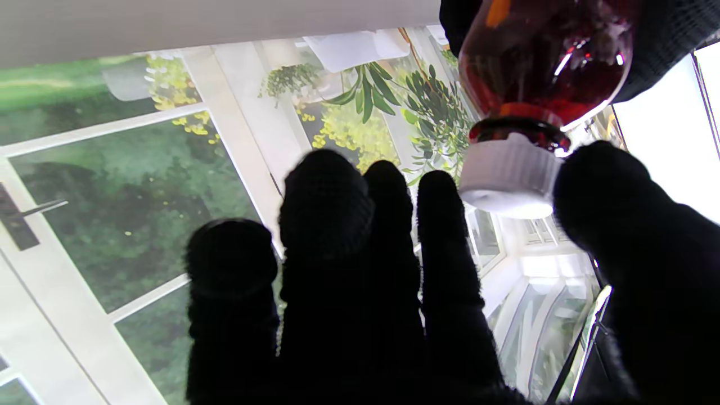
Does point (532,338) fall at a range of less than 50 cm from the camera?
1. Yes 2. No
2
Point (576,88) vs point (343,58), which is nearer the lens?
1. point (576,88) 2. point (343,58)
1
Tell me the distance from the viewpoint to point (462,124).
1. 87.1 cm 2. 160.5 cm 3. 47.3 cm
1
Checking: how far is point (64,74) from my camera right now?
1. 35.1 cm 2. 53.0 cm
1
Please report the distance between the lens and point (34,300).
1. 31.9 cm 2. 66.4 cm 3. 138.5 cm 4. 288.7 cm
1
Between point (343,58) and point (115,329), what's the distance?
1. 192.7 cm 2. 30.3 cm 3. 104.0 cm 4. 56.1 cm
4
